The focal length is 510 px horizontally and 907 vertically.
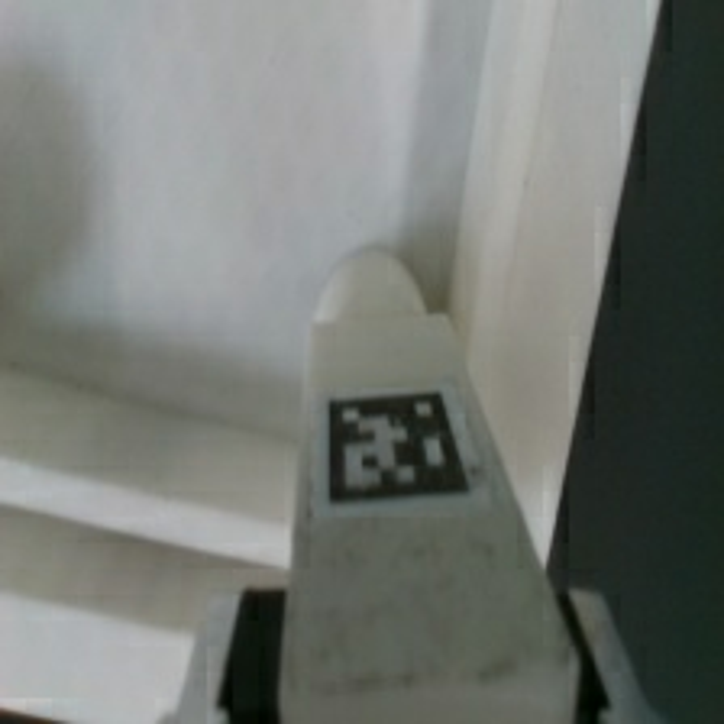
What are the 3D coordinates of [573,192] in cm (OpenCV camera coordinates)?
(4.3, -1.9, 10.8)

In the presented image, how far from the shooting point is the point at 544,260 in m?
0.110

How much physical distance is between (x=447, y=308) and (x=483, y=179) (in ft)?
0.085

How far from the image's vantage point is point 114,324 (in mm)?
134

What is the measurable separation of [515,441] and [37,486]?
0.357 ft

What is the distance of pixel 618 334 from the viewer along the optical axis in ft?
0.477

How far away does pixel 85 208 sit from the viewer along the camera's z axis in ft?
0.422

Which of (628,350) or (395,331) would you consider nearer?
(395,331)

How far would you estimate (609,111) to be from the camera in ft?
0.343

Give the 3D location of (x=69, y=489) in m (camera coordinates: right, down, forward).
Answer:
(-0.067, 0.017, 0.116)

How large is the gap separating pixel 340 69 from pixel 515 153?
45 mm

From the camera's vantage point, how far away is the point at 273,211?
131 mm

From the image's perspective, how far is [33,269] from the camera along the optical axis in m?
0.131

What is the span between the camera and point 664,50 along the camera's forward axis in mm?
130

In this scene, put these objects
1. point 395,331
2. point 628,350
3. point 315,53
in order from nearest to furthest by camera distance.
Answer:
point 395,331
point 315,53
point 628,350

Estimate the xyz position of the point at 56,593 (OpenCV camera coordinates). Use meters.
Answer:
(-0.075, 0.032, 0.123)

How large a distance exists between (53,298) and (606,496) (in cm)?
15.9

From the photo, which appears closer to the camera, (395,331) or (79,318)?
(395,331)

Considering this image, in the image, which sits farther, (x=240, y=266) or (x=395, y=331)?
(x=240, y=266)

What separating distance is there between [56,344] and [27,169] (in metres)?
0.026

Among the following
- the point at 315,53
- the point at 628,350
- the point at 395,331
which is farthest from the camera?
the point at 628,350

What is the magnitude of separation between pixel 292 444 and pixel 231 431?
0.017 m

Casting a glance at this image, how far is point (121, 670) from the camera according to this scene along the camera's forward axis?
4.93 inches
